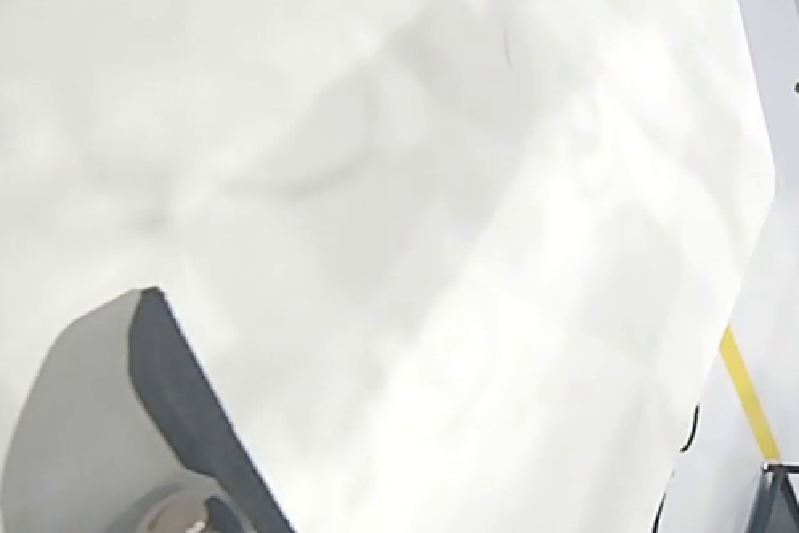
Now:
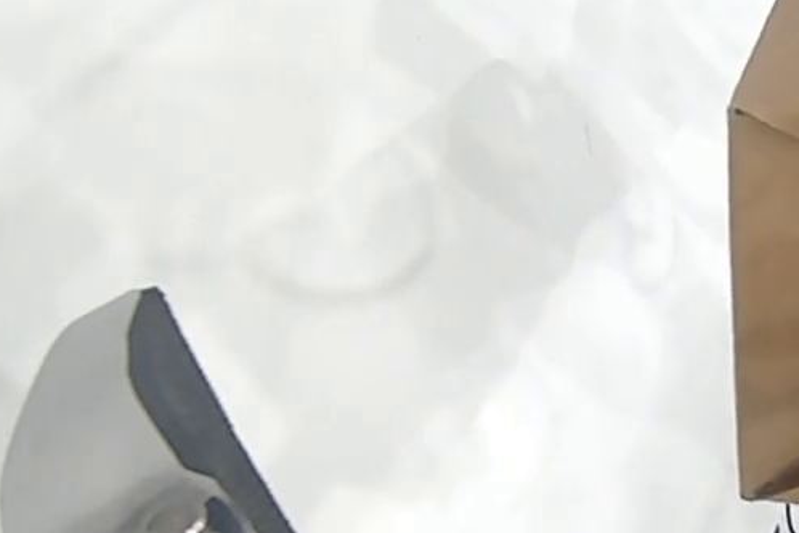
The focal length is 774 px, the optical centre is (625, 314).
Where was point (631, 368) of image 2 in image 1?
[544, 299]
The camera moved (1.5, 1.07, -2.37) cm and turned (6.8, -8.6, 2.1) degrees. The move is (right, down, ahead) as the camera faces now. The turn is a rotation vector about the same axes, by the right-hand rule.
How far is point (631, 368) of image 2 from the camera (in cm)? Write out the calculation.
Match in image 1: (544, 299)
Lens distortion: small
Corrected for the turn = (544, 299) rotated by (-6.8, 8.6, -2.1) degrees = (662, 392)
Shift in x = 662 - 631 = 31 px
Pixels from centre = 662 - 625 = 37 px
Depth = (focal length × move right - pixels from centre × move ahead) / shift = (774 × 1.5 - 37 × (-2.37)) / 31 = (1161 - (-87.69)) / 31 = 1248.69 / 31 = 40.3 cm
